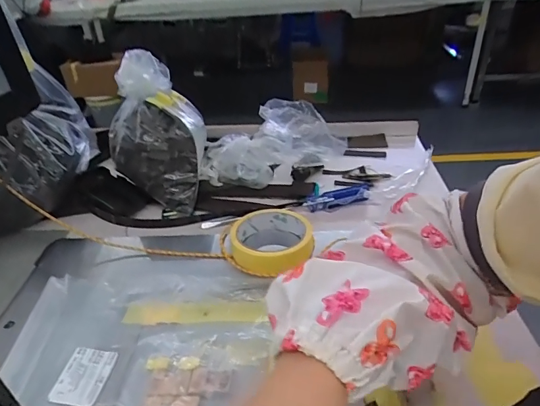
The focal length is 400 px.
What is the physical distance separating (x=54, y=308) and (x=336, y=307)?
32.2 cm

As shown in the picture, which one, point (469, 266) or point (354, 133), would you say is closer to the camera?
point (469, 266)

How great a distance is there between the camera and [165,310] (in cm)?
40.3

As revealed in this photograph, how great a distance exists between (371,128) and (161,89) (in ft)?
1.193

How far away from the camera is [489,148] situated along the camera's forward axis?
2.394 m

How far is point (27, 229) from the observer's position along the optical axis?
1.772ft

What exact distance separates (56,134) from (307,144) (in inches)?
14.22

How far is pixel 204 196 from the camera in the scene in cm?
57.4

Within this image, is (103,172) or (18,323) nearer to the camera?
(18,323)

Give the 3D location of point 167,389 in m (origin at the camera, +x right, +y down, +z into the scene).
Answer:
(-0.084, 0.153, 0.330)

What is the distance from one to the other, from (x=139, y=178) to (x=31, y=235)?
0.158 meters

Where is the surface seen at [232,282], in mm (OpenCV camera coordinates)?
(-39, 84, 427)

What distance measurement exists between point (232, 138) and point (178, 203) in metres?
0.137

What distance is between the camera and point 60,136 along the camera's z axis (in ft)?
1.835

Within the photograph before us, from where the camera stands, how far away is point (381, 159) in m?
0.650

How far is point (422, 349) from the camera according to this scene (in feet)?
0.848

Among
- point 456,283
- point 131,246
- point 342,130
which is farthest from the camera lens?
point 342,130

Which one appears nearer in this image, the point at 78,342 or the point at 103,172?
the point at 78,342

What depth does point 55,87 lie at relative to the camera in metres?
0.629

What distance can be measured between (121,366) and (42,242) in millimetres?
243

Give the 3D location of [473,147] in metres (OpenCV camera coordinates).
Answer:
(1.265, -0.346, 2.509)

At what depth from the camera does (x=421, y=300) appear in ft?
0.787

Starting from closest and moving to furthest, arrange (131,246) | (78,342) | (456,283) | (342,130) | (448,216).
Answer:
1. (456,283)
2. (448,216)
3. (78,342)
4. (131,246)
5. (342,130)
